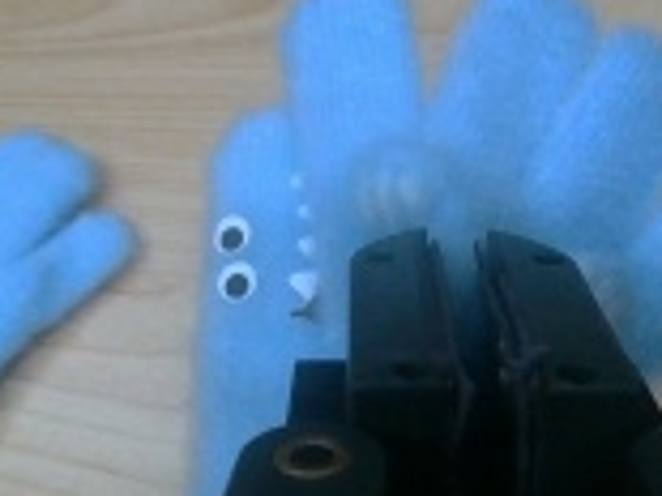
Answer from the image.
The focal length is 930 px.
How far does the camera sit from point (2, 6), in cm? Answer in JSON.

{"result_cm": 28}

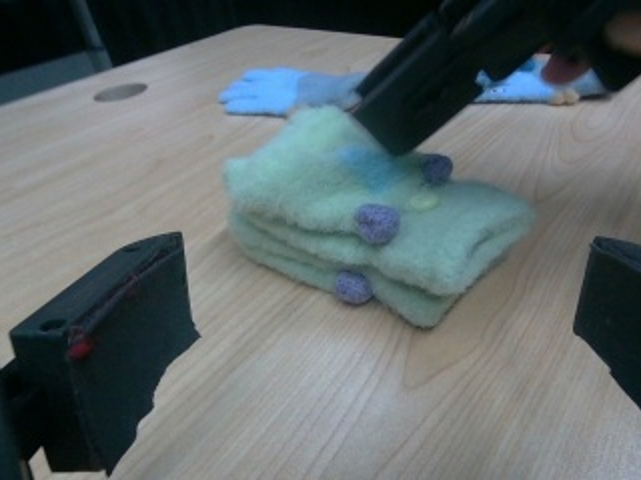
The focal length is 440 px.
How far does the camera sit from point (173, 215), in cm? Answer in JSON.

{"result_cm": 24}

